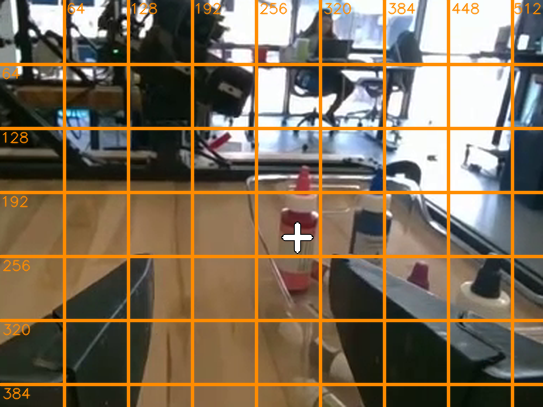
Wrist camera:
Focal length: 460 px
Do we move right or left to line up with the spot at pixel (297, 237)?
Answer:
right
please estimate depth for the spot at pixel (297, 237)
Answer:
around 42.6 centimeters
